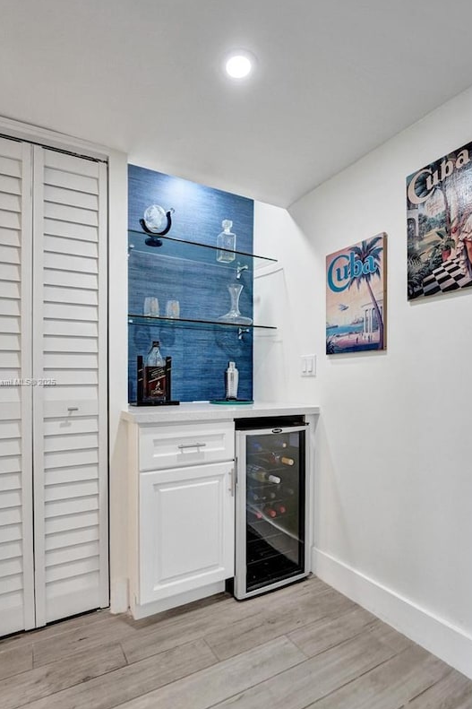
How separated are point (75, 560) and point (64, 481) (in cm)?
40

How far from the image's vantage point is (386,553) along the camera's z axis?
5.83 ft

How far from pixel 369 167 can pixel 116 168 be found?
128 cm

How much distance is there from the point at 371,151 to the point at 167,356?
156 cm

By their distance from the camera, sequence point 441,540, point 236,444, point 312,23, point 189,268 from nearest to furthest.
point 312,23
point 441,540
point 236,444
point 189,268

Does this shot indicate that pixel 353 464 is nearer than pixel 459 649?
No

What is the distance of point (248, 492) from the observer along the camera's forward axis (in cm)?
207

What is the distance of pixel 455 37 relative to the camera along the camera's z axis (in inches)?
54.0

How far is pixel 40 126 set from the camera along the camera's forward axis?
70.3 inches

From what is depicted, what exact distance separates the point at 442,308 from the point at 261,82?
116 centimetres

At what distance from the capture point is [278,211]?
103 inches

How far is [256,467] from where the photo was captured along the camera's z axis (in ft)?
6.92

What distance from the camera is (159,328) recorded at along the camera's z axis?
2395 millimetres

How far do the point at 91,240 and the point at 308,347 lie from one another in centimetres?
135

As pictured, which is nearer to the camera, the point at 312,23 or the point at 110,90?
the point at 312,23

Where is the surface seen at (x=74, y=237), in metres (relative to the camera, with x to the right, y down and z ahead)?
(-0.79, -0.56, 1.86)

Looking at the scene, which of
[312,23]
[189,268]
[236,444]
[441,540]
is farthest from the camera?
[189,268]

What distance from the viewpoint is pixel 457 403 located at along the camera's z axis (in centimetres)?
155

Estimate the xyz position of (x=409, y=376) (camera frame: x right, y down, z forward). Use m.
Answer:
(0.79, 0.11, 1.74)

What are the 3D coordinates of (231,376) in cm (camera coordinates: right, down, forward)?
(-3, 15, 252)

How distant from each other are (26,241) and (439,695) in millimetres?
2488

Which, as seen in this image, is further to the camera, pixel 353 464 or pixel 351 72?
pixel 353 464

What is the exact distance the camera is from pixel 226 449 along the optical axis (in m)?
1.92
